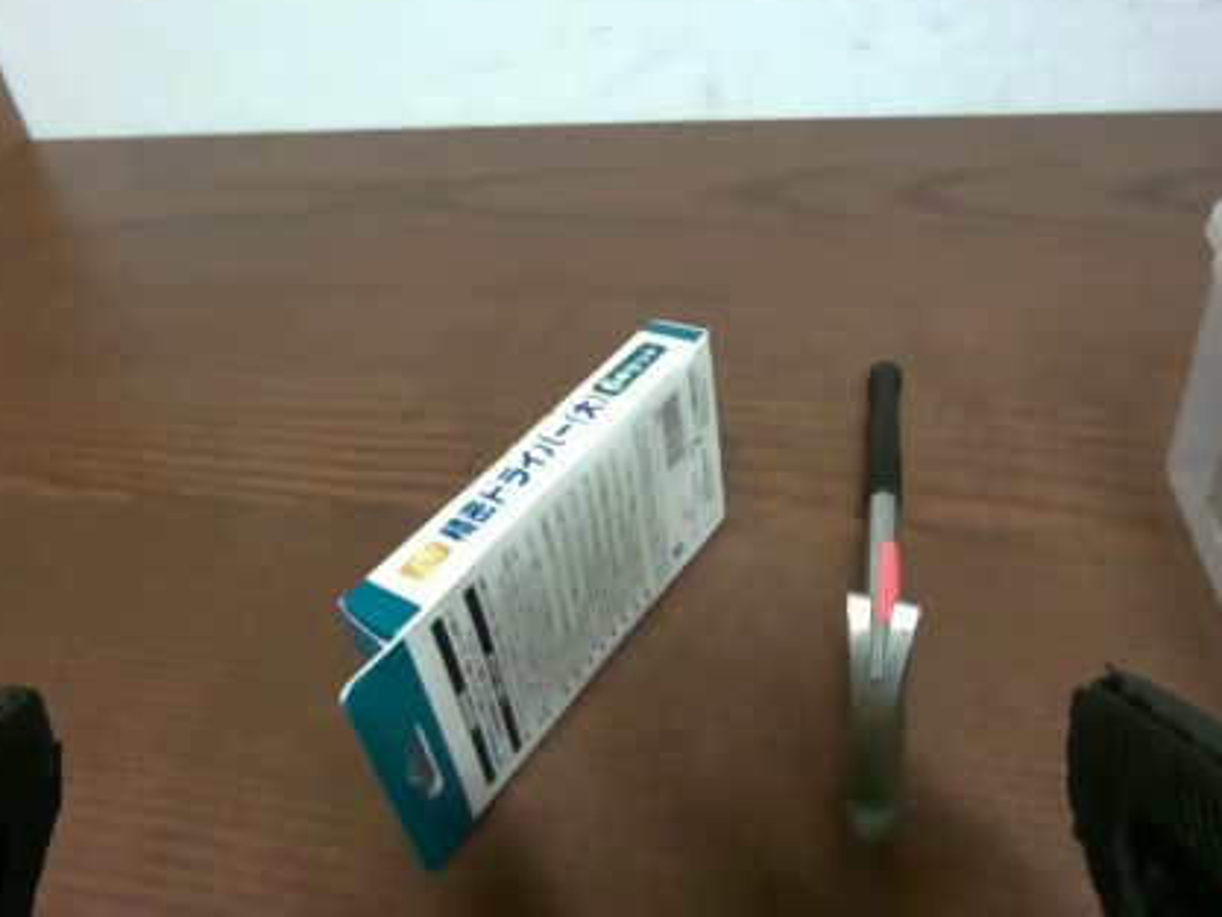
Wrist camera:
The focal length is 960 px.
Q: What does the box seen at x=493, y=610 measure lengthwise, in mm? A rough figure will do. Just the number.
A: 145
